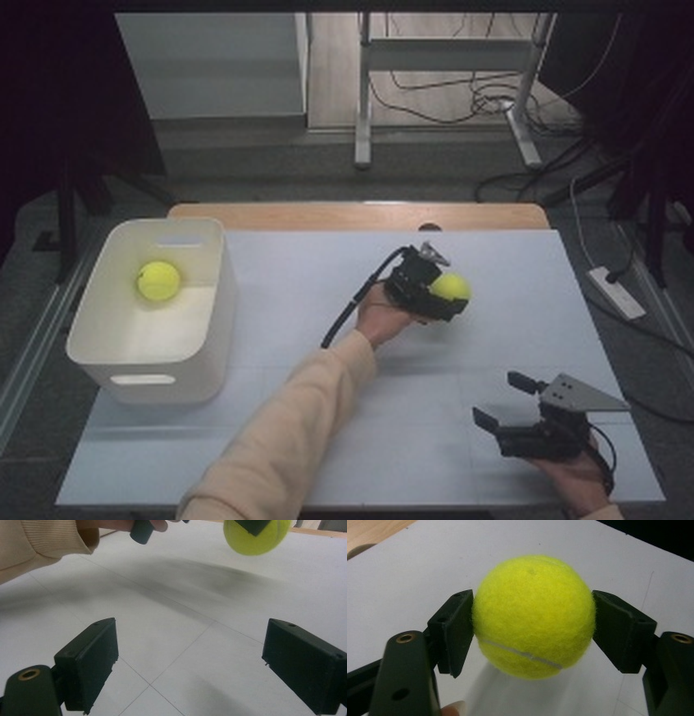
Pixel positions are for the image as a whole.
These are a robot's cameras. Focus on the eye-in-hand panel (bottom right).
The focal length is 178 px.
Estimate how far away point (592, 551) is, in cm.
24.9
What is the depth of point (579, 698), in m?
0.149
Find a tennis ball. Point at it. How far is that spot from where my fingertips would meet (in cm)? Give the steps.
Where the fingertips would meet: at (528, 610), depth: about 10.8 cm
Tennis ball: at (533, 615), depth: about 8.4 cm
Forward = object depth - fingertip depth = 8.4 - 10.8 = -2.4 cm
Right of the fingertips: about 0.1 cm
Down from the fingertips: about 0.4 cm
Total distance = sqrt(forward^2 + right^2 + down^2) = sqrt((-2.4)^2 + 0.1^2 + 0.4^2) = 2.4 cm
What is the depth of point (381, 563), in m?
0.191
